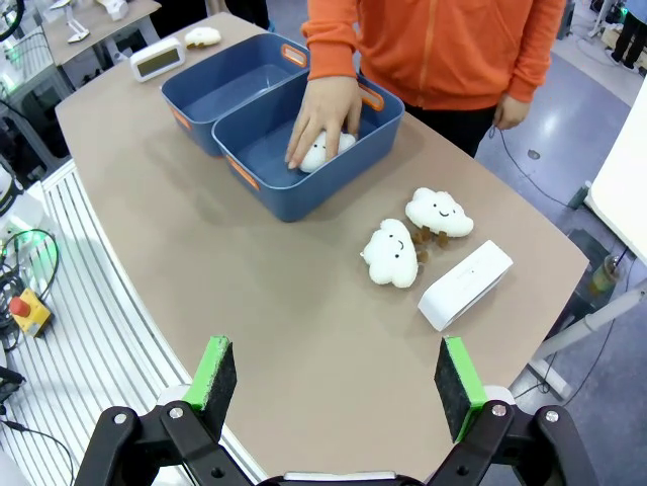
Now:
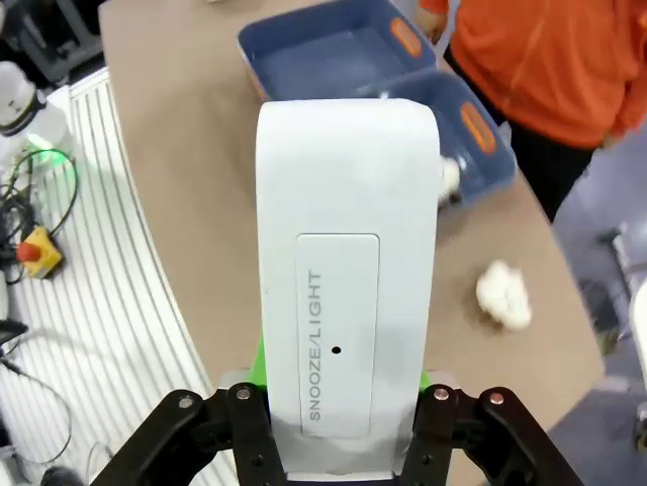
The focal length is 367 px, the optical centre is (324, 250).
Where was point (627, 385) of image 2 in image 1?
[637, 296]
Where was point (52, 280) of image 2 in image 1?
[44, 338]
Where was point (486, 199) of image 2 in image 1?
[396, 149]
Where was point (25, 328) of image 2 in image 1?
[23, 379]
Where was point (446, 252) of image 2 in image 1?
[370, 196]
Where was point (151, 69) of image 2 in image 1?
[103, 139]
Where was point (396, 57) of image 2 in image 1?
[292, 74]
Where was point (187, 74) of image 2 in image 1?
[132, 134]
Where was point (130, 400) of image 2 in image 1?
hidden
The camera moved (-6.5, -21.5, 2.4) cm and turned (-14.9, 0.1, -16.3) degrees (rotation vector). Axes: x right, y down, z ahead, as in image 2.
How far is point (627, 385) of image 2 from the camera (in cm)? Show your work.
Same point in image 1: (637, 296)
Lens distortion: too large to triangulate
Depth ≈ 71.6 cm
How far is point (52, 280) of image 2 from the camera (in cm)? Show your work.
Same point in image 1: (44, 338)
Lens distortion: too large to triangulate
Depth ≈ 61.0 cm
